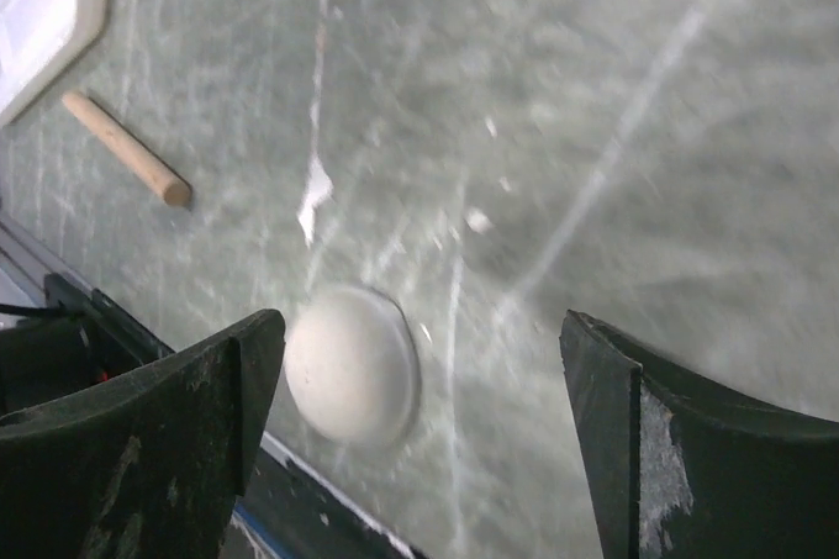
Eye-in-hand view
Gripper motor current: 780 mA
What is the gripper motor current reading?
The gripper motor current is 780 mA.
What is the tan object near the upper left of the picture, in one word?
Dowel
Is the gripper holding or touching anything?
No, the gripper's jaws are open with nothing held between them.
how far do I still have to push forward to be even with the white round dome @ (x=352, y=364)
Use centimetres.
1.8 centimeters
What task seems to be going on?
Picking up objects from a worn surface
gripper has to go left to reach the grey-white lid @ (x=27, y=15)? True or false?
true
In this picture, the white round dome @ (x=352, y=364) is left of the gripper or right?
left
